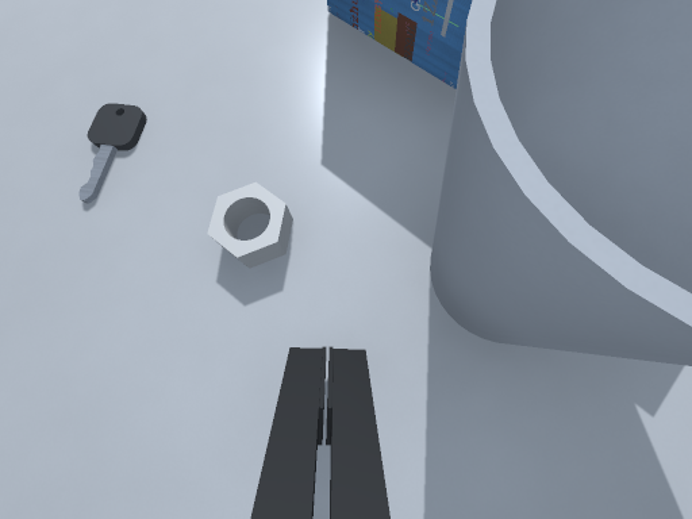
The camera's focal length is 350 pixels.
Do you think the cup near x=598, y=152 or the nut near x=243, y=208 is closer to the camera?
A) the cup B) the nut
A
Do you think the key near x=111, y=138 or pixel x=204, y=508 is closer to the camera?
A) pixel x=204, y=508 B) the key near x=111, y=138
A
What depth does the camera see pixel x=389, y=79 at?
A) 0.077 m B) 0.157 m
B
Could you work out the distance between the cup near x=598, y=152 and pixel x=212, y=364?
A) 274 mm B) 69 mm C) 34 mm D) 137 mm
D
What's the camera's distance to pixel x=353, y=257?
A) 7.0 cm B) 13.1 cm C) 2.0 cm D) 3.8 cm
B
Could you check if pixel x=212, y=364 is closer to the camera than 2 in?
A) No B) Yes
A
